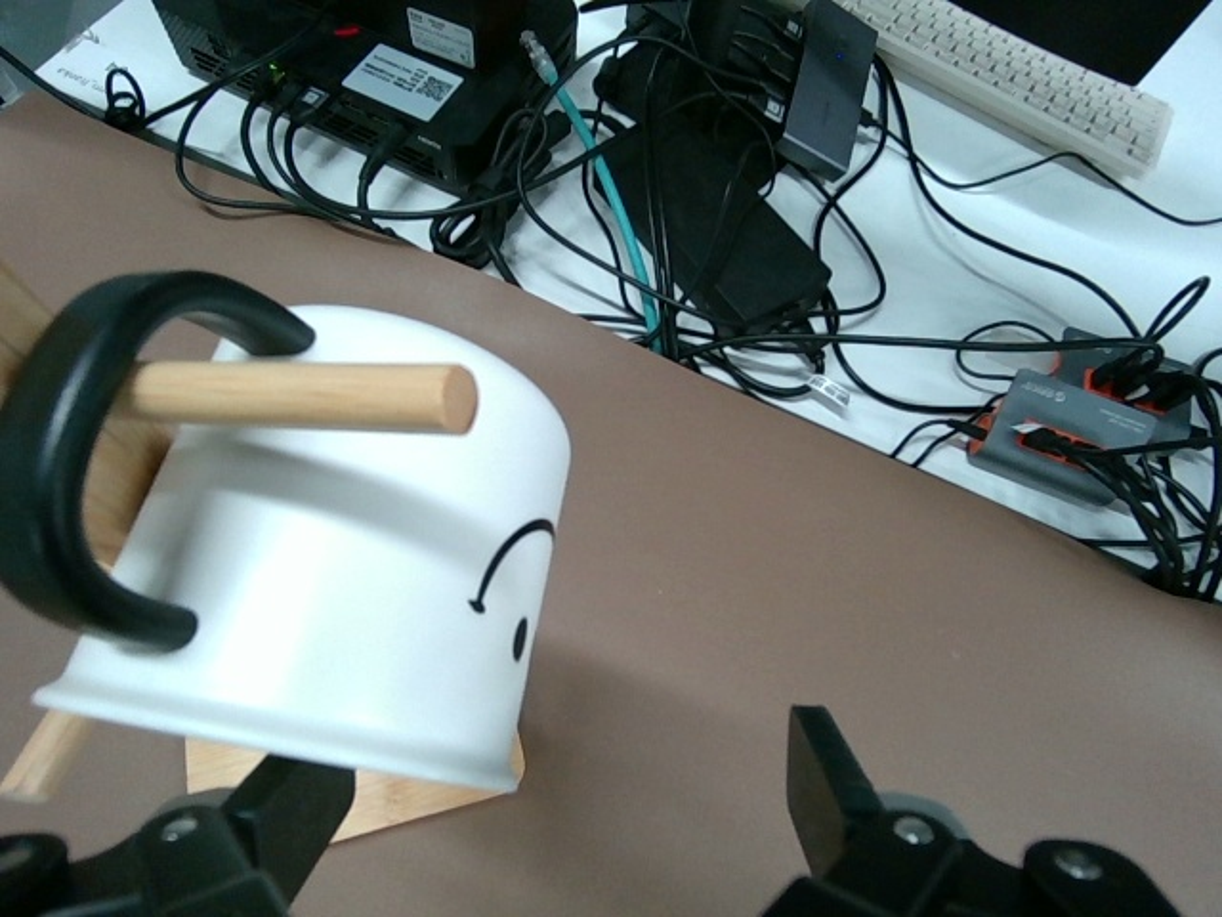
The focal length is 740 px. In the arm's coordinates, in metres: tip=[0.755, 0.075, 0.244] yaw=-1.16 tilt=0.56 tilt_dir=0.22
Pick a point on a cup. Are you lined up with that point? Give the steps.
Cup: at (325, 556)
Going straight down, the gripper lands at: (546, 796)
Gap right in the picture ≈ -0.046 m
Gap up in the picture ≈ 0.025 m
Picture right, in the arm's axes = (cos(yaw), sin(yaw)) = (cos(-1.16), sin(-1.16)) = (0.399, -0.917)
Picture up, in the arm's axes = (-sin(yaw), cos(yaw)) = (0.917, 0.399)
Move = gap right × picture right + gap up × picture up = -0.046 × (0.399, -0.917) + 0.025 × (0.917, 0.399) = (0.005, 0.052) m
New position = tip + move = (0.755, 0.075) + (0.005, 0.052) = (0.760, 0.127) m
Distance to move = √(0.005² + 0.052²) = 0.052 m
Lined up (within 0.02 m)? 0.052 ≥ 0.02, so no
